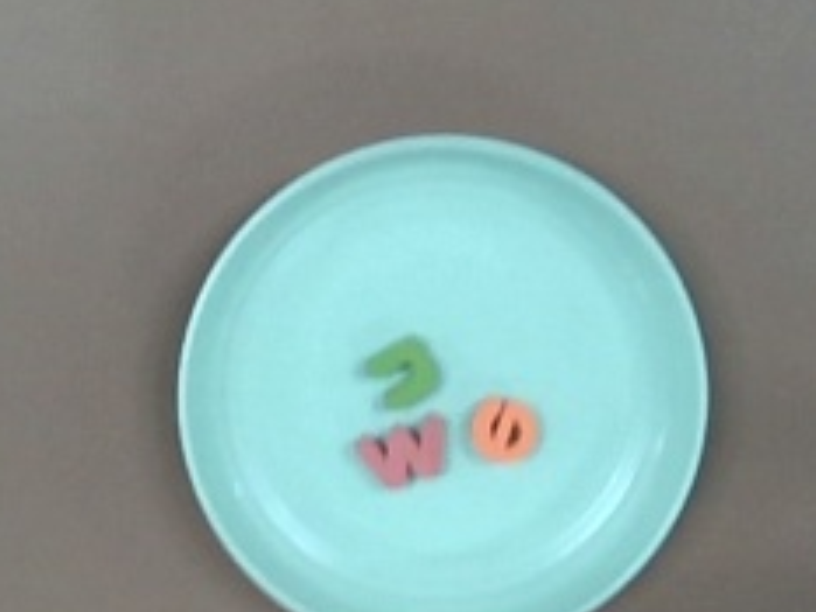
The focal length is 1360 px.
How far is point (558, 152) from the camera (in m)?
0.515
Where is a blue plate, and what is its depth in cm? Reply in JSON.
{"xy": [439, 361], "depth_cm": 52.4}
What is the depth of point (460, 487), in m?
0.533
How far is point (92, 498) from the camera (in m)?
0.549
